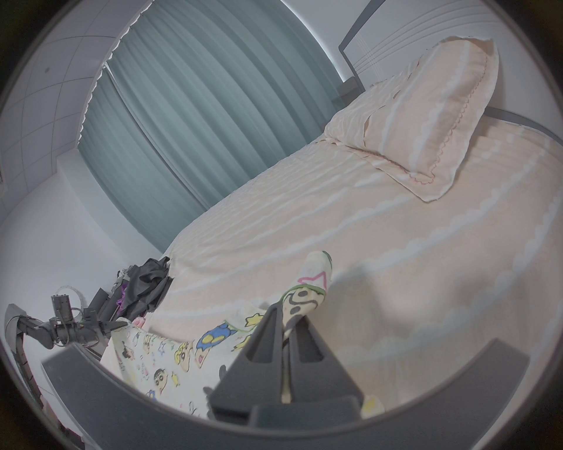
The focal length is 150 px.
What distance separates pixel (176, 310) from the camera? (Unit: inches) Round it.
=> Roughly 11 inches.
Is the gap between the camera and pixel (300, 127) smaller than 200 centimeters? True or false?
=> true
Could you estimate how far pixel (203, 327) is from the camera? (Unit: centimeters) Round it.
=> About 20 centimeters.
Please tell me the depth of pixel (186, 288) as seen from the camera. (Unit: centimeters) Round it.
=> It's 35 centimeters away.
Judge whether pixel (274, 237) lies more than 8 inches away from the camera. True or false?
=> true
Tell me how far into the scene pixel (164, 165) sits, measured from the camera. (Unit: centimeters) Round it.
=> I'd estimate 132 centimeters.
